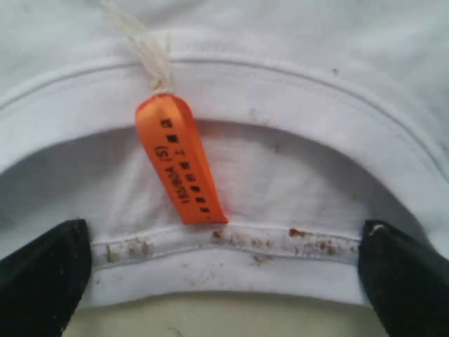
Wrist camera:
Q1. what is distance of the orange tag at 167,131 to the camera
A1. Depth: 9.3 cm.

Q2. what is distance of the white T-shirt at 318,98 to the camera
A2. Depth: 10.6 cm.

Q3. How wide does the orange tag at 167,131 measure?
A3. Roughly 1.5 cm.

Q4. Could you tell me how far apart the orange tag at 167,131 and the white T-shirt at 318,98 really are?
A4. Around 4.8 cm.

